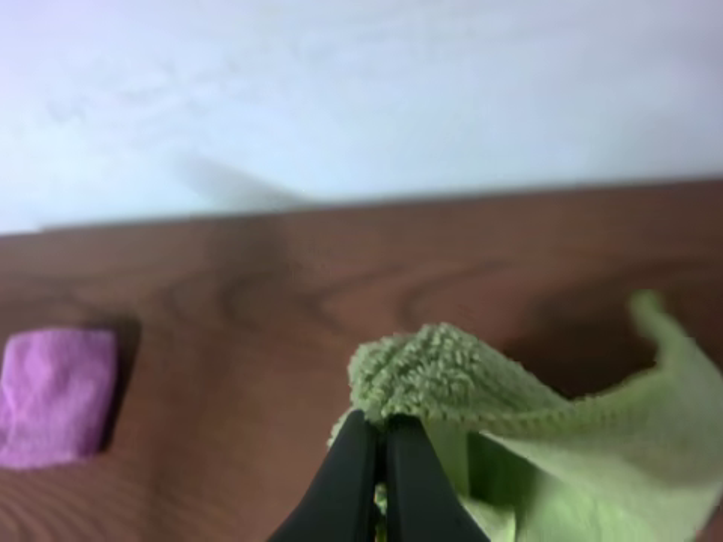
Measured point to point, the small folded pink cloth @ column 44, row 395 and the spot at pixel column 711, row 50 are 61 cm apart.
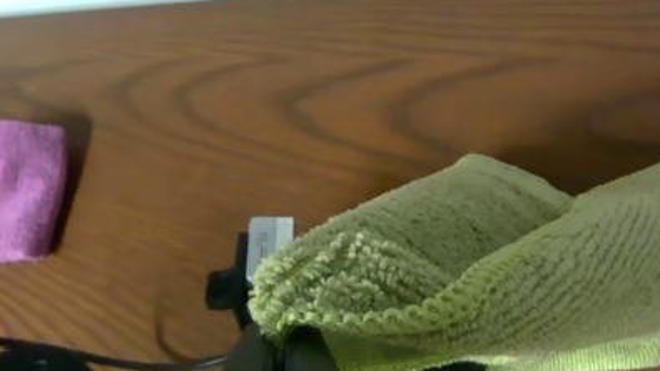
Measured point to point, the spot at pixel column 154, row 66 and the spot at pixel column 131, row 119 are 6 cm apart.
